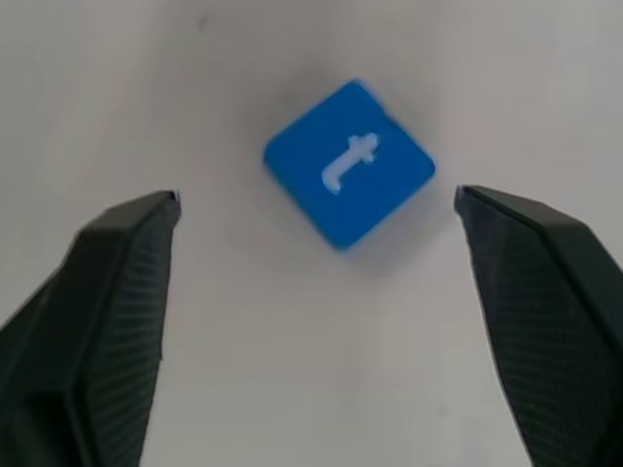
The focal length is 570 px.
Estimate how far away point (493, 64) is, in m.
0.18
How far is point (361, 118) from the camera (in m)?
0.15
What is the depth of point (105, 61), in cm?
18.0
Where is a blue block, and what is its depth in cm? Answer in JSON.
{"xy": [346, 161], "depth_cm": 15.0}
